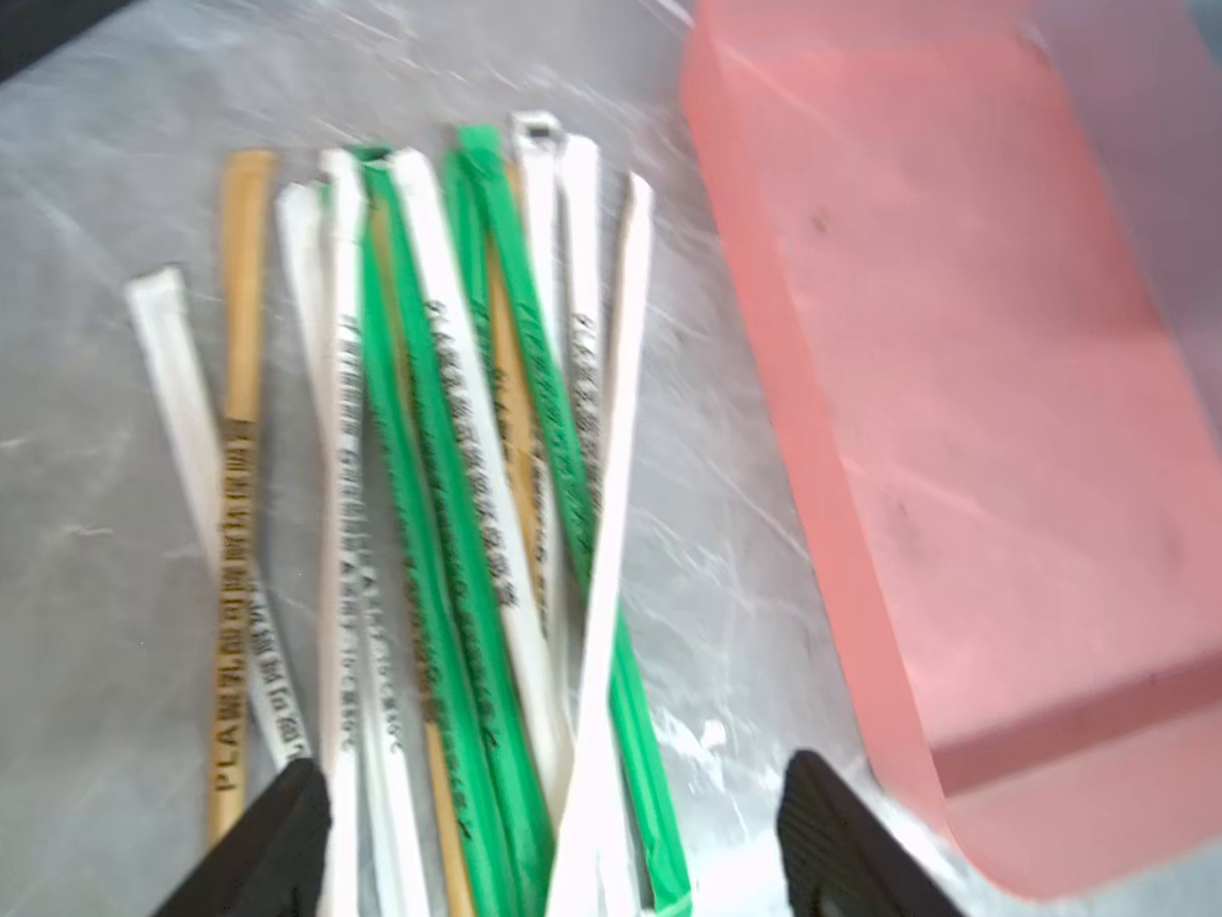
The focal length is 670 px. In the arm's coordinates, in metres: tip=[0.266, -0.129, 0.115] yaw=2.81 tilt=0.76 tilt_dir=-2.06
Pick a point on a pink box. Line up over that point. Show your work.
Pink box: at (972, 361)
Going straight down, the gripper lands at: (514, 706)
Gap right in the picture ≈ 0.162 m
Gap up in the picture ≈ 0.102 m
Picture right, in the arm's axes = (cos(yaw), sin(yaw)) = (cos(2.81), sin(2.81)) = (-0.946, 0.326)
Picture up, in the arm's axes = (-sin(yaw), cos(yaw)) = (-0.326, -0.946)
Move = gap right * picture right + gap up * picture up = 0.162 * (-0.946, 0.326) + 0.102 * (-0.326, -0.946) = (-0.187, -0.044) m
Target = tip + move = (0.266, -0.129) + (-0.187, -0.044) = (0.079, -0.173) m
Distance to move = sqrt((-0.187)^2 + (-0.044)^2) = 0.192 m
Lined up before the move (within 0.02 m)? 0.192 >= 0.02, so no
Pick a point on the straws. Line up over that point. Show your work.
Straws: at (451, 464)
Going straight down, the gripper lands at: (514, 706)
Gap right in the picture ≈ -0.020 m
Gap up in the picture ≈ 0.064 m
Picture right, in the arm's axes = (cos(yaw), sin(yaw)) = (cos(2.81), sin(2.81)) = (-0.946, 0.326)
Picture up, in the arm's axes = (-sin(yaw), cos(yaw)) = (-0.326, -0.946)
Move = gap right * picture right + gap up * picture up = -0.020 * (-0.946, 0.326) + 0.064 * (-0.326, -0.946) = (-0.002, -0.067) m
Target = tip + move = (0.266, -0.129) + (-0.002, -0.067) = (0.264, -0.196) m
Distance to move = sqrt((-0.002)^2 + (-0.067)^2) = 0.067 m
Lined up before the move (within 0.02 m)? 0.067 >= 0.02, so no
